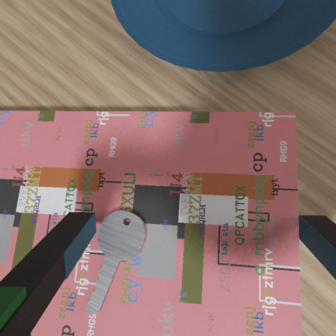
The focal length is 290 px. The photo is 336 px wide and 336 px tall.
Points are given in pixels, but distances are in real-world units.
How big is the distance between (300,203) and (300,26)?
0.10 metres

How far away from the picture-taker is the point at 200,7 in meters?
0.19

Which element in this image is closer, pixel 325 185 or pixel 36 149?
pixel 325 185

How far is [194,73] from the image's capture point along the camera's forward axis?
0.19 meters

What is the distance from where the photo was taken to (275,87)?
176 mm

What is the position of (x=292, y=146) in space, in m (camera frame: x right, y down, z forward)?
(0.067, -0.012, 0.154)

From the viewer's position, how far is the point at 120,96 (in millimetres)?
191

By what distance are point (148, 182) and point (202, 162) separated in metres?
0.03

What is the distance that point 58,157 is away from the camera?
17.5cm

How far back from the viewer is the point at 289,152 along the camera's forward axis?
15.4 cm

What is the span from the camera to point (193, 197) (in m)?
0.16

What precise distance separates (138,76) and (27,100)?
0.260ft

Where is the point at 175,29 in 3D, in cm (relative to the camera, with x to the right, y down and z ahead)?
(0.5, -8.9, 18.6)

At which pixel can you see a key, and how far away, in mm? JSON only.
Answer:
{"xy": [115, 250], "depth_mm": 153}

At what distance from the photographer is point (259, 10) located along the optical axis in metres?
0.18

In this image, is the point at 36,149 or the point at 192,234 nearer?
the point at 192,234

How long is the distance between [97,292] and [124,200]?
0.05 m

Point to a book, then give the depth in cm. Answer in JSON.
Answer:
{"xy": [157, 174], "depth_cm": 16.3}
